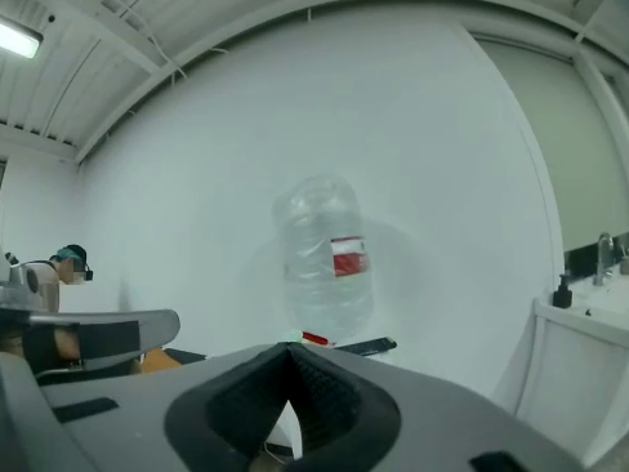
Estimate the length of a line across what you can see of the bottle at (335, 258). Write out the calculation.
Actual size ≈ 24.4 cm
Opposite edges: (282, 266), (367, 254)
Apparent size = √((367 − 282)² + (266 − 254)²) = 86 px
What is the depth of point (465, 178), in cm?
61.2
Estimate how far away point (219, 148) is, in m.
0.980
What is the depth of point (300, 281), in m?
0.518
